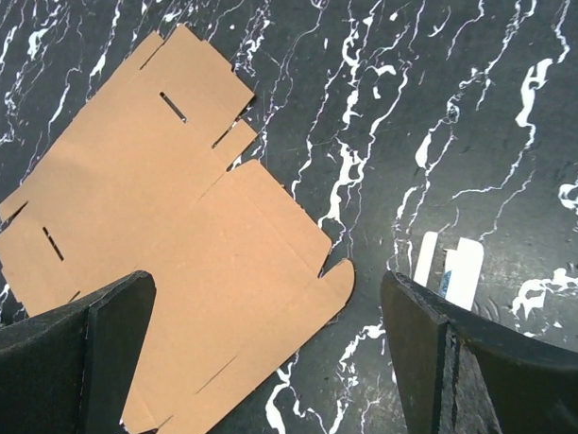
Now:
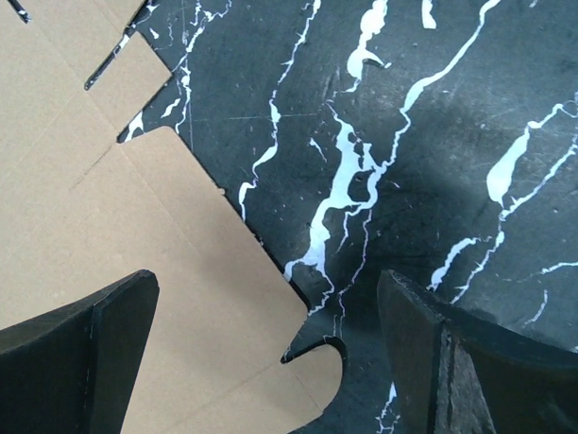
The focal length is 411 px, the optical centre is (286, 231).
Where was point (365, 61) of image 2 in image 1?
[351, 116]
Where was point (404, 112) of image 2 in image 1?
[371, 134]
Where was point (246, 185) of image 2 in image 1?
[295, 181]
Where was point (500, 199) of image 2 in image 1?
[423, 166]
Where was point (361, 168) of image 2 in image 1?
[353, 163]
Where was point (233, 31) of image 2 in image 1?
[288, 112]
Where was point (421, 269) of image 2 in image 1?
[391, 209]
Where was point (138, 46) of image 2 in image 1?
[241, 125]
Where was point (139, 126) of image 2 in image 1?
[239, 161]
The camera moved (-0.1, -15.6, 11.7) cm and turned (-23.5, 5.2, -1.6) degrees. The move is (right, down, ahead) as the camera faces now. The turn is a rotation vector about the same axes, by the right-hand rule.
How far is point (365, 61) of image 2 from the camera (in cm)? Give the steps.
In image 1: (351, 116)
Lens distortion: small
With the camera's turn undone = (351, 116) rotated by (23.5, -5.2, 1.6) degrees = (330, -98)
Shift in y = -98 - 61 = -159 px
Pixels from centre = -98 - 231 = -329 px
Depth = (focal length * move down - pixels from centre * move ahead) / shift = (411 * (-15.6) - (-329) * 11.7) / (-159) = (-6411.6 - (-3849.3)) / (-159) = -2562.3 / (-159) = 16.1 cm
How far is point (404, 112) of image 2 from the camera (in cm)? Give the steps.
In image 1: (371, 134)
Lens distortion: small
With the camera's turn undone = (371, 134) rotated by (23.5, -5.2, 1.6) degrees = (352, -70)
Shift in y = -70 - 112 = -182 px
Pixels from centre = -70 - 231 = -301 px
Depth = (focal length * move down - pixels from centre * move ahead) / shift = (411 * (-15.6) - (-301) * 11.7) / (-182) = (-6411.6 - (-3521.7)) / (-182) = -2889.9 / (-182) = 15.9 cm
